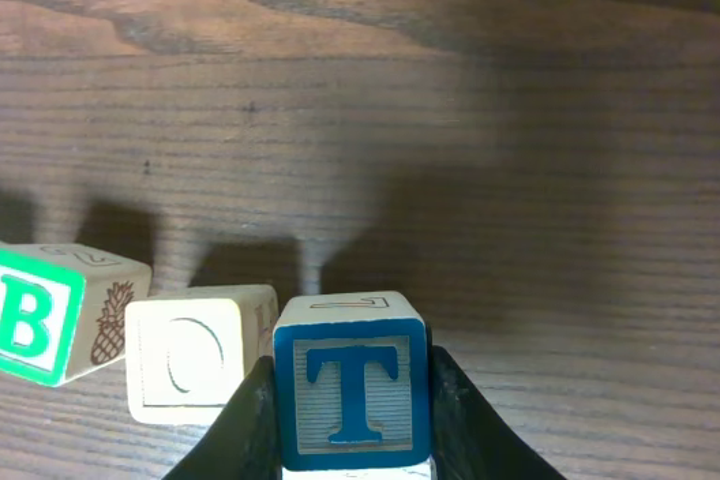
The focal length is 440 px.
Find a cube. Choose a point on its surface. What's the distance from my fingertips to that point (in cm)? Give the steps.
Where the fingertips would meet: pixel (341, 395), depth ~ 9.5 cm
Cube: pixel (199, 329), depth ~ 10.4 cm
Ahead = object depth - fingertip depth = 10.4 - 9.5 = 0.9 cm
Right of the fingertips ~ -3.3 cm
Down from the fingertips ~ -1.2 cm
Straight-line distance = sqrt(ahead**2 + right**2 + down**2) = sqrt(0.9**2 + (-3.3)**2 + (-1.2)**2) = 3.6 cm
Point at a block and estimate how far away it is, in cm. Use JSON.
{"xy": [351, 344], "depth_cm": 8.5}
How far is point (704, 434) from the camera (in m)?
0.115
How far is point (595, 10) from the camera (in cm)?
12.0
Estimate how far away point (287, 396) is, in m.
0.085
